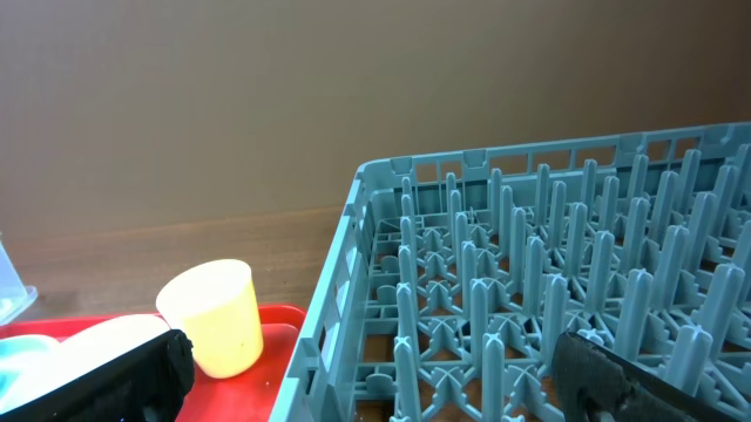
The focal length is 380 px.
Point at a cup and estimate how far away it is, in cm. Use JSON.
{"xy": [207, 305], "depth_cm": 30.2}
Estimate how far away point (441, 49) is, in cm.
51.8
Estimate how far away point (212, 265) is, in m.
0.354
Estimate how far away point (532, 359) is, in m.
0.282
